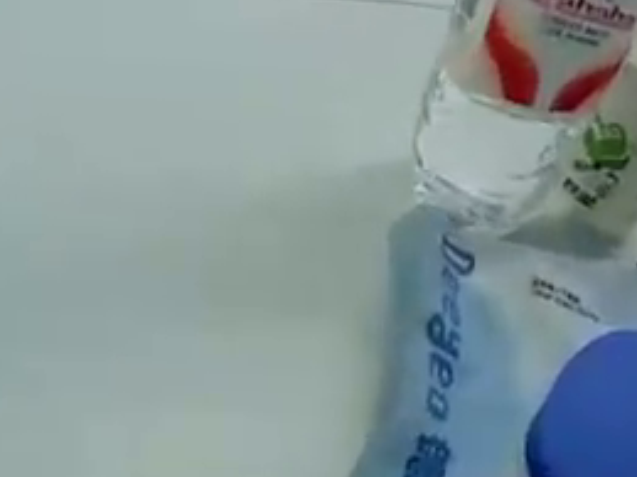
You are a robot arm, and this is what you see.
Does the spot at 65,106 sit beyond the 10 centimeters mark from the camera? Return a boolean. True
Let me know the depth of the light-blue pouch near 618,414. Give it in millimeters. Approximately 132 millimeters.
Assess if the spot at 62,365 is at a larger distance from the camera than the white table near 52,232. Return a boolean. False
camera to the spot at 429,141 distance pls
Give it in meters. Approximately 0.180 meters.
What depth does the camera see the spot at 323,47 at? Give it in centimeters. Approximately 27.9 centimeters.
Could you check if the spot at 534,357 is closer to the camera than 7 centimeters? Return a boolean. False
